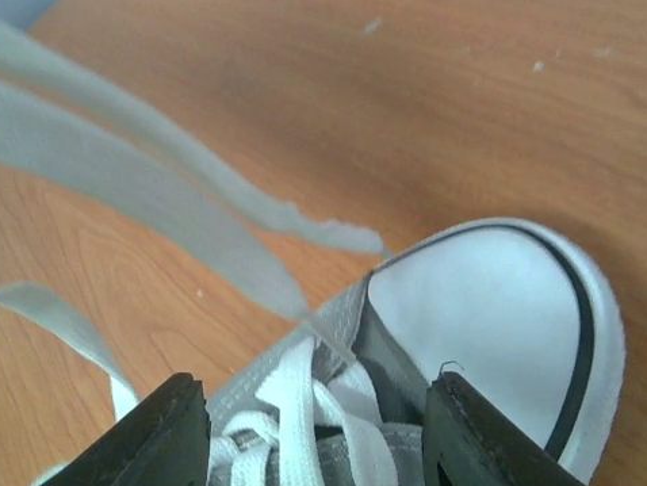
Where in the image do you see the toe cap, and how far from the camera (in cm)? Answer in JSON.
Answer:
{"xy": [497, 324], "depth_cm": 13.9}

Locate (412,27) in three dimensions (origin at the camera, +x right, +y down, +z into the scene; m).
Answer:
(0.047, -0.113, 0.274)

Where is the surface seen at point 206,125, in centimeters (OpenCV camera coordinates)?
(-7.0, -7.0, 31.1)

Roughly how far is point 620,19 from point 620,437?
167mm

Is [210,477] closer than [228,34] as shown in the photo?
Yes

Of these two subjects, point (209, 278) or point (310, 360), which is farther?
point (209, 278)

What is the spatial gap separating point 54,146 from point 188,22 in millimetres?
358

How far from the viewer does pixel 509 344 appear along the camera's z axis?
0.136 m

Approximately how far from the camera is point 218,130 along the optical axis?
0.996 feet

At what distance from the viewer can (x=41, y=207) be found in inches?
13.69

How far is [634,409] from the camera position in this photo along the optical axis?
0.503 feet

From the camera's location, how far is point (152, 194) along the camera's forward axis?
83 mm

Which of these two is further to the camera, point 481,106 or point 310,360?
point 481,106

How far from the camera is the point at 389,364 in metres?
0.143

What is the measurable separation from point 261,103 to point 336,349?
0.191 m

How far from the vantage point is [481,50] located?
0.244 meters

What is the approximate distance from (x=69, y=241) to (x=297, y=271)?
165 mm

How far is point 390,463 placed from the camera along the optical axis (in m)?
0.126
